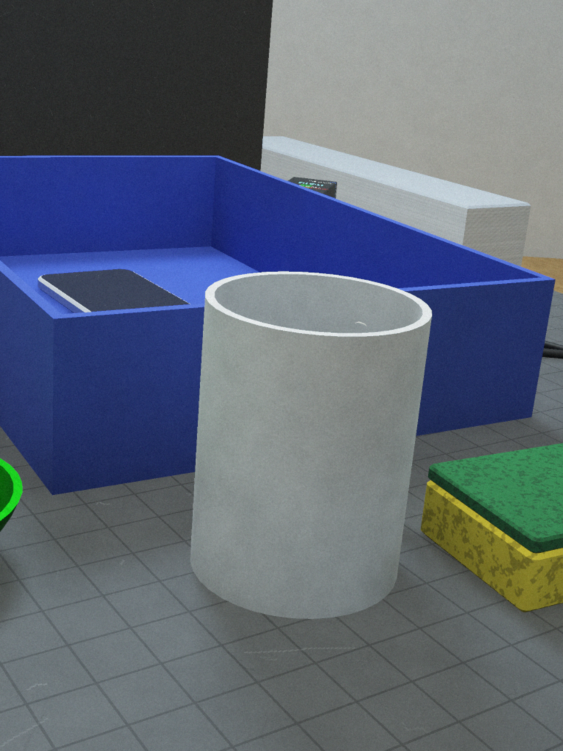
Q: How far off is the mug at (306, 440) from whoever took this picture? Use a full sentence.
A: The image puts the mug at (306, 440) at a depth of 0.335m.
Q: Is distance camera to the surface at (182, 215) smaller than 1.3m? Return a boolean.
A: True
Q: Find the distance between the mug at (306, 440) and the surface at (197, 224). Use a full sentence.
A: The distance from the mug at (306, 440) to the surface at (197, 224) is 0.530m.
